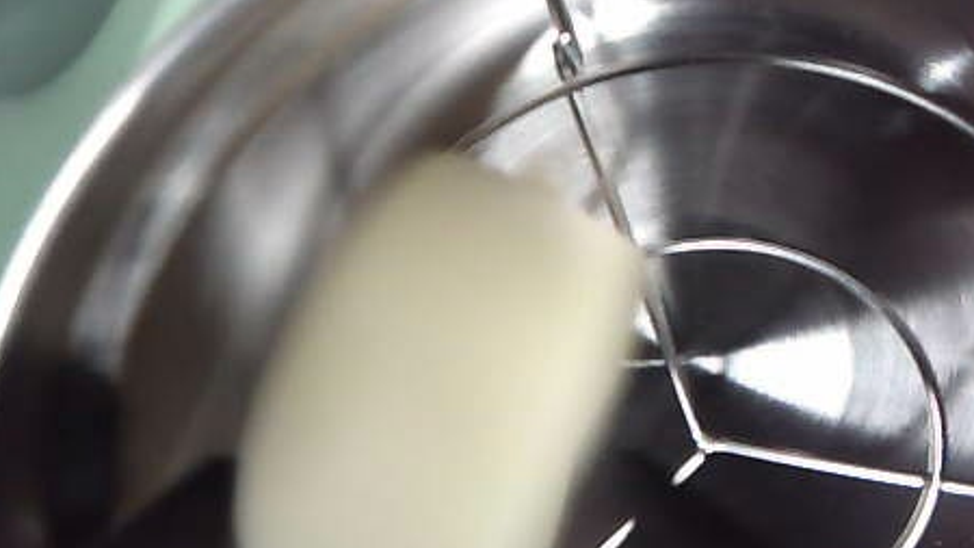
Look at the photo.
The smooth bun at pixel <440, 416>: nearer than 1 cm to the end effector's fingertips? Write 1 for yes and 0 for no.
0
